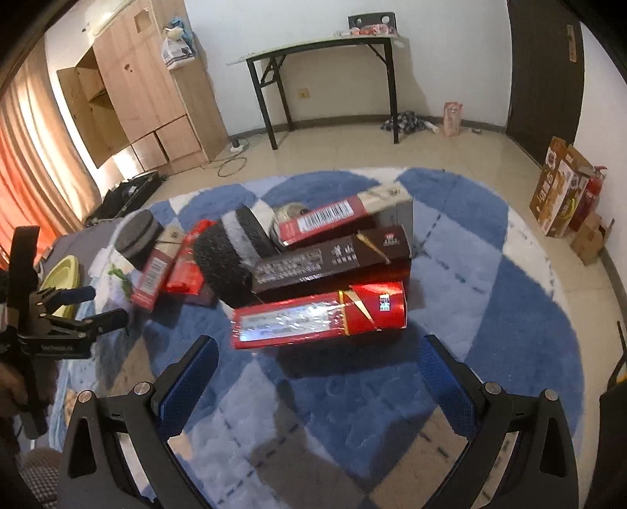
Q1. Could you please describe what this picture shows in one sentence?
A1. A gripper's open jaws, with blue pads, face a pile of cartons and other small items on a patterned cloth, with a room containing a cabinet and a table behind.

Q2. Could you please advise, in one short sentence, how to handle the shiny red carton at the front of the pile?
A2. Grip it gently across its narrow sides so that it isn't crushed and the items behind it aren't disturbed.

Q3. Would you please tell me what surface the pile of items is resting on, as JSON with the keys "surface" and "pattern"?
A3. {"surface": "quilted cloth", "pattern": "blue, white and beige diamonds"}

Q4. Tell me how far into the scene the shiny red long carton seen at (319, 315) sits, measured from the camera. In inches, please.
A4. 4.4

